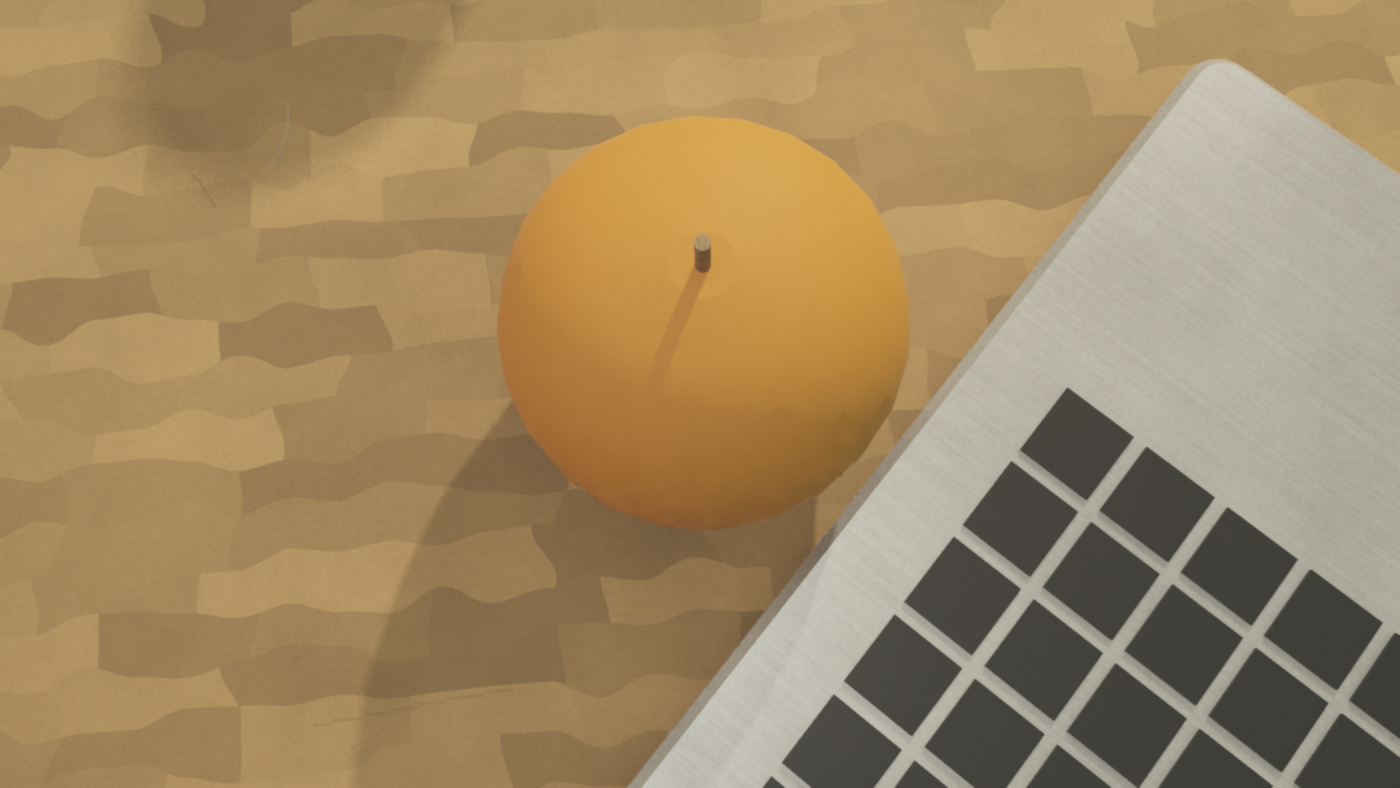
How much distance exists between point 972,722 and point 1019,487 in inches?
1.80

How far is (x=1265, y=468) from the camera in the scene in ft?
0.741

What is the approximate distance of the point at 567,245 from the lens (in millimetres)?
183

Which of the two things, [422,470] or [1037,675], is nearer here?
[1037,675]

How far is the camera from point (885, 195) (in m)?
0.251

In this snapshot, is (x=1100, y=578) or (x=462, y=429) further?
(x=462, y=429)

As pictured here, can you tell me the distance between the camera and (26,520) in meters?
0.237

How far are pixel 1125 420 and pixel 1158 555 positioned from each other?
0.027 meters

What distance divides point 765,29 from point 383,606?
0.151 meters

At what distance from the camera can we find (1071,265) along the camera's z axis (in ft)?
0.771

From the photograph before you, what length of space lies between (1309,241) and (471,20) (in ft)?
0.611

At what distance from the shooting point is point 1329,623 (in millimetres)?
219

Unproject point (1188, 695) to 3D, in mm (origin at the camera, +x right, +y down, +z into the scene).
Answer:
(92, 57, 216)

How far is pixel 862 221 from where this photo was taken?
7.47 inches

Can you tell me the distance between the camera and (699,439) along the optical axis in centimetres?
17.9

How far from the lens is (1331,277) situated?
234 mm

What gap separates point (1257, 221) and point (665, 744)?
159 mm

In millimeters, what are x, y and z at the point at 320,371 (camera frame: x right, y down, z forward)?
(-80, -5, 244)

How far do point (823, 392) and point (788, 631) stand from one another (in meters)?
0.060

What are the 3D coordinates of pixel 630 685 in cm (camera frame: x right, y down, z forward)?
(-1.4, 5.8, 23.0)
